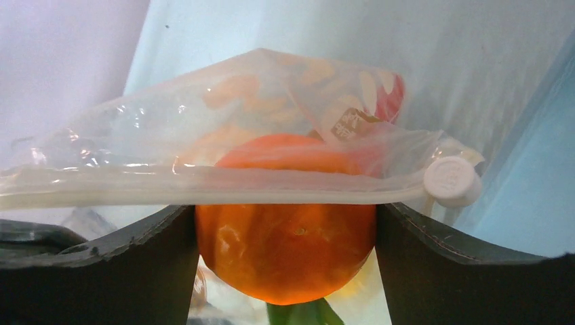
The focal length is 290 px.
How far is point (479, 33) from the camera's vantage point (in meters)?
0.25

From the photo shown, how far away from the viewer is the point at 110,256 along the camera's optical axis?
0.07 metres

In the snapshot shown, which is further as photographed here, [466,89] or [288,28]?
[288,28]

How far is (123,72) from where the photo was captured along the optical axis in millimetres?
610

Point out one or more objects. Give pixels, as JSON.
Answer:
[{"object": "white zipper", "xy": [203, 193]}, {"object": "slider", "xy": [451, 179]}]

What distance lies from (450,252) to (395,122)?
0.21m

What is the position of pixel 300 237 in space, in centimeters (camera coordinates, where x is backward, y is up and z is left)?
(-11.1, -2.8, -0.4)

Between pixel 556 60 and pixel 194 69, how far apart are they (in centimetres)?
43.2

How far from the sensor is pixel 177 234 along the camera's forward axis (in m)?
0.11

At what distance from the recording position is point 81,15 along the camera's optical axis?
0.53m

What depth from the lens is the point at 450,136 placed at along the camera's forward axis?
248 mm

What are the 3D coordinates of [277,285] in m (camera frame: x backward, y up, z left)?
(-0.113, -0.047, 0.005)

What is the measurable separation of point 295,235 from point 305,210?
0.01 meters

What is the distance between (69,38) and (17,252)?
0.61 meters

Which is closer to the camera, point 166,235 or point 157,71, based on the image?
point 166,235

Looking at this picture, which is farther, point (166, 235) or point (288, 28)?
point (288, 28)

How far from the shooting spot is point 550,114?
213 mm

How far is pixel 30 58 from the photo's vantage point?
0.49 m
